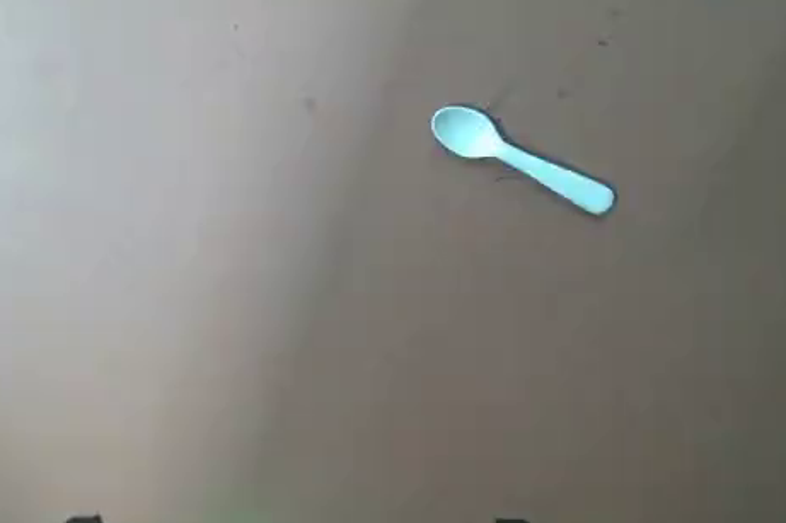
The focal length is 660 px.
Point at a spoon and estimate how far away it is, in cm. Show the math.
Pixel: (525, 159)
Edge pixels: (433, 114), (613, 204)
Span in pixels = sqrt((613 - 433)^2 + (204 - 114)^2) = 201 px
Actual span: about 15.8 cm
Distance from the camera = focal length * actual span / span in pixels = 660 * 15.8 / 201 = 51.9 cm
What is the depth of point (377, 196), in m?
0.51
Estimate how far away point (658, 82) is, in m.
0.47
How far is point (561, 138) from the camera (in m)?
0.49
